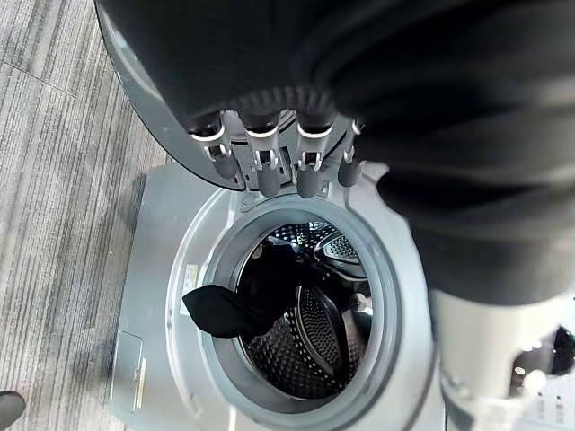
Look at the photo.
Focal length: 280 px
Which one is more distant from the lens: the surface at [382, 283] or the surface at [218, 347]?
=> The surface at [218, 347].
Is the surface at [39, 302] more in the foreground than the surface at [376, 323]? (yes/no)
=> No.
How much farther from the camera is the surface at [99, 371] than the surface at [183, 118]? Round it.
=> Approx. 48 cm.
camera to the surface at [184, 255] distance pls
Round it.
=> Approx. 51 cm.
Give the 3D distance separating the surface at [382, 283] and the surface at [39, 302]. Round it.
=> Approx. 57 cm.
